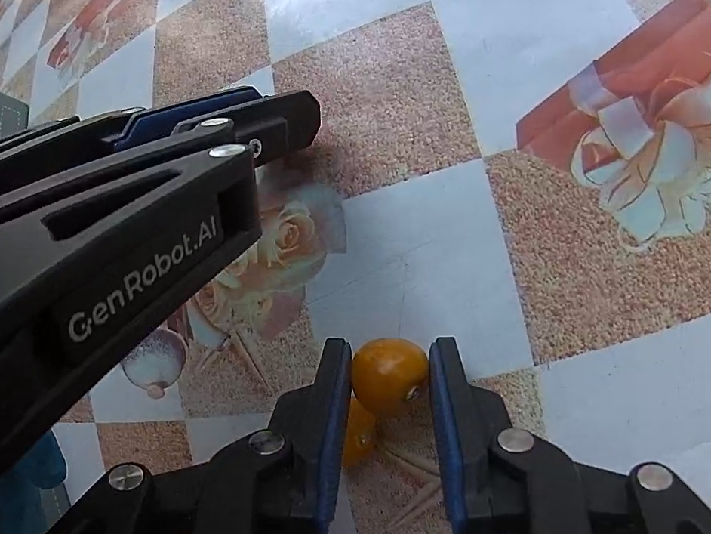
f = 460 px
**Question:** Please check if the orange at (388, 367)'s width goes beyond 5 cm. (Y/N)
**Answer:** N

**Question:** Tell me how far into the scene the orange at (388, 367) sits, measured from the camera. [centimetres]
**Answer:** 11.6

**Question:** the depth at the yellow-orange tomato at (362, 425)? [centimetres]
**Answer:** 12.7

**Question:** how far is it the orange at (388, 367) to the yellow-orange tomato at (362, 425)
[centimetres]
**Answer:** 2.5

